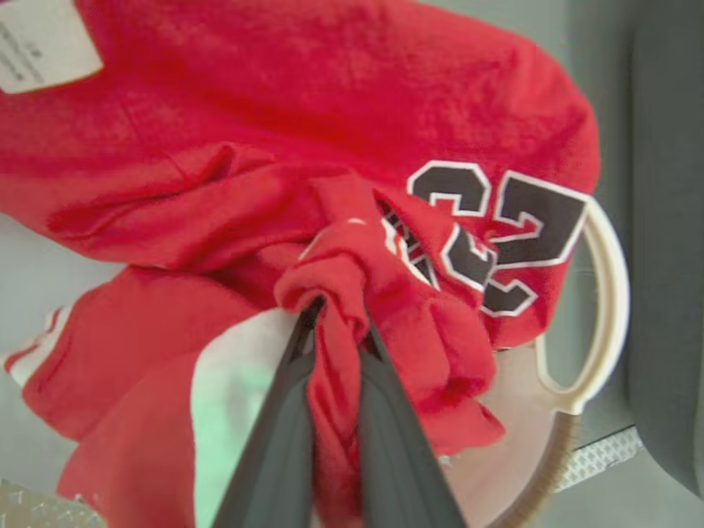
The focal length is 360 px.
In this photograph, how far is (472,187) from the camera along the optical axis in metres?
0.18

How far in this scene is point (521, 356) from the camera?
189 millimetres

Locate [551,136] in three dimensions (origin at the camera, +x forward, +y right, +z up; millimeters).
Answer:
(167, 89, 57)

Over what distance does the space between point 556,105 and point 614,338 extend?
0.10 m

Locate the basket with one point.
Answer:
(614,293)

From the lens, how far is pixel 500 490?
0.541 ft

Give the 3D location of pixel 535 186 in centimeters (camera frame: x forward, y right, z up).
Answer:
(17.3, 8.5, 3.6)

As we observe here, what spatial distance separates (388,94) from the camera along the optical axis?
0.537 feet

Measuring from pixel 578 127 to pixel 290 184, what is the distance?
0.13m

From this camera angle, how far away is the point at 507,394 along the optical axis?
0.19 metres

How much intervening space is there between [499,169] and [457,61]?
5.2cm

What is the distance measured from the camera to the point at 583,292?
14.29 inches

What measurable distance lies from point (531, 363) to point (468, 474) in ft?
0.21

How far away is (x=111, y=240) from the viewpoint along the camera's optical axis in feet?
0.53

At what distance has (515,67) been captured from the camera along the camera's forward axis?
160 mm

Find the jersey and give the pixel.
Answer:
[295,110]
